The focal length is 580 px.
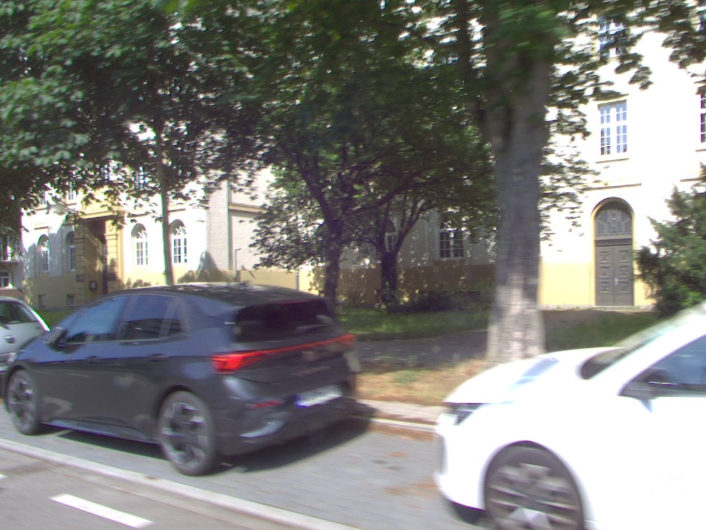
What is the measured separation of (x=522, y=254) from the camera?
23.8ft

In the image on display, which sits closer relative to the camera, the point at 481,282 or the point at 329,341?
the point at 329,341

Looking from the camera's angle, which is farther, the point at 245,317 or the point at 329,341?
the point at 329,341

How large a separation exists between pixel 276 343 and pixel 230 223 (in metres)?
27.4

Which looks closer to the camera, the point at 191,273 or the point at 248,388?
the point at 248,388

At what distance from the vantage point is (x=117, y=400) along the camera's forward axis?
5529mm

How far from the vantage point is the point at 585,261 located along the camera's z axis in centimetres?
2486

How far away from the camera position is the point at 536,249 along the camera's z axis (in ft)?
23.8

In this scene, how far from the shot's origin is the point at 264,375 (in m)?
4.87

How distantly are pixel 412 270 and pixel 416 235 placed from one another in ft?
5.80

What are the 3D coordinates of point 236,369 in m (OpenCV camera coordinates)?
(-0.93, 0.81, 4.80)

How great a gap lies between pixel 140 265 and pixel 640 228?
85.9 ft

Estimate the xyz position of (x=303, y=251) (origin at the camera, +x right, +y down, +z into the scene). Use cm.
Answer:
(-219, -59, 2705)

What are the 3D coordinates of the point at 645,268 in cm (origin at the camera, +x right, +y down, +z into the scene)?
(993, 11, 1895)

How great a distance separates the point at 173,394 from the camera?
529cm

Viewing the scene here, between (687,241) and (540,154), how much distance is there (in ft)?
44.9

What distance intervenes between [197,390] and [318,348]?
3.53 ft

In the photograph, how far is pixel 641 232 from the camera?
23.5m

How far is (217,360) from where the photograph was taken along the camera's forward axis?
473 centimetres

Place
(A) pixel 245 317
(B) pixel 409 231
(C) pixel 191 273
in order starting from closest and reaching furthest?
1. (A) pixel 245 317
2. (B) pixel 409 231
3. (C) pixel 191 273

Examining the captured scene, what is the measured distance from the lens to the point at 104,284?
3645cm

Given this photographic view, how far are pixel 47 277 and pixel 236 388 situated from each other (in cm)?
3923

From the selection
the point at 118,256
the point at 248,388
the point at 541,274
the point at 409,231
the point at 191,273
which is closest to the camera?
the point at 248,388
